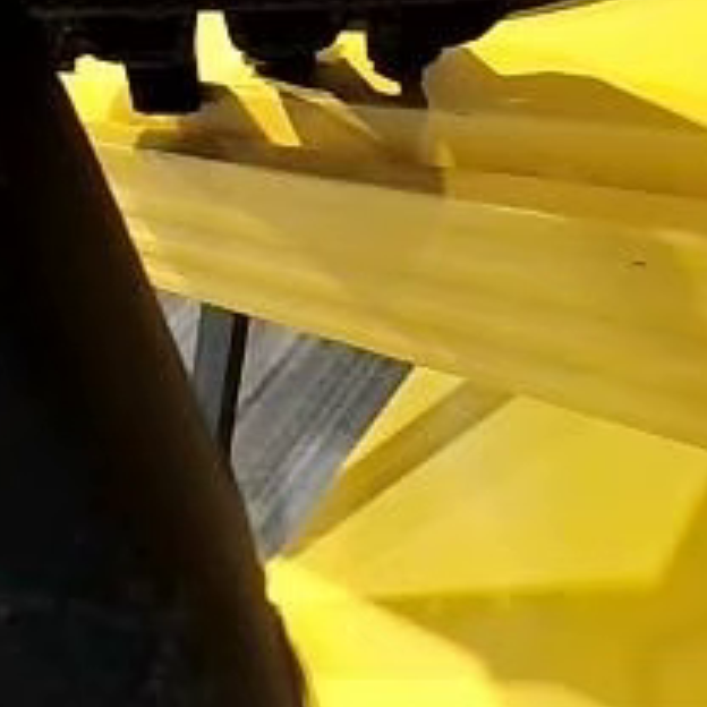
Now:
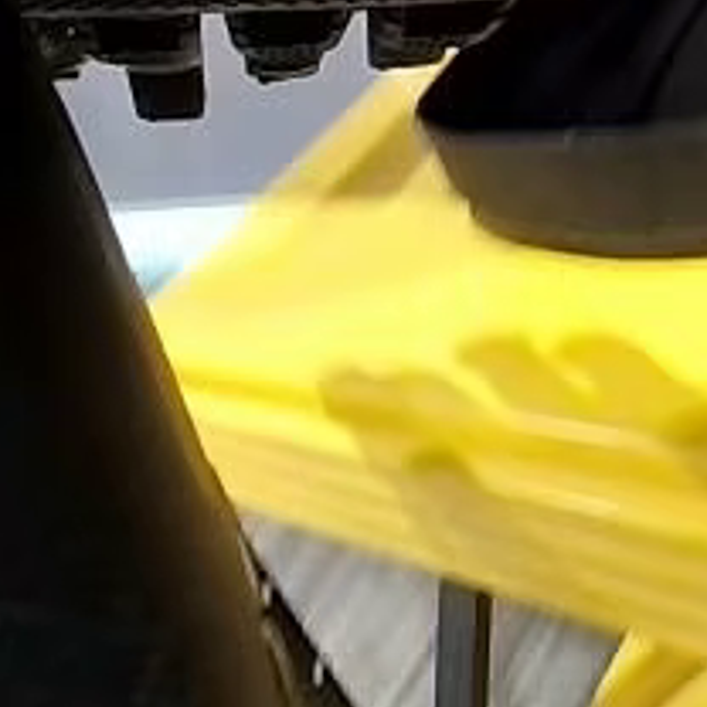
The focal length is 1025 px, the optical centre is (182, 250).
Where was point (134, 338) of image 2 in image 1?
on the gripper
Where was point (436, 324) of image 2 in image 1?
hidden
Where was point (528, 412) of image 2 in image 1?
hidden
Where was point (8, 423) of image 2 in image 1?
on the gripper
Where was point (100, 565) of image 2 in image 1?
on the gripper
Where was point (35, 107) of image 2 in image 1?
on the gripper
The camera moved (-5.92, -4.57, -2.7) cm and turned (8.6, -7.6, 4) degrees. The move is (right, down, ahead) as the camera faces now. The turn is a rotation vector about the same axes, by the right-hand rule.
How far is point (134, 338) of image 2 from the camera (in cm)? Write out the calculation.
Match in image 1: it moves with the camera, so can't triangulate
Depth by eye ≈ 6.7 cm
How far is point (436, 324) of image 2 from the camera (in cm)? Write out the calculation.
Match in image 1: hidden, so can't triangulate
Depth by eye ≈ 30.8 cm
